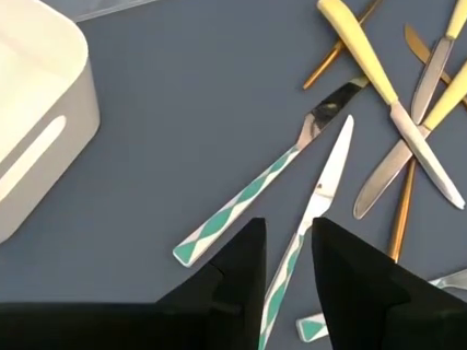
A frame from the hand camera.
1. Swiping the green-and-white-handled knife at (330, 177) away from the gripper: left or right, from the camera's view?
right
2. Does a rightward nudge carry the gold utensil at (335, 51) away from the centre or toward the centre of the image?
away from the centre
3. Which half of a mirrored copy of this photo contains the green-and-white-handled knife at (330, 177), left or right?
left
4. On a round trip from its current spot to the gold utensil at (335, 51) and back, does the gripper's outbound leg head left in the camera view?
no
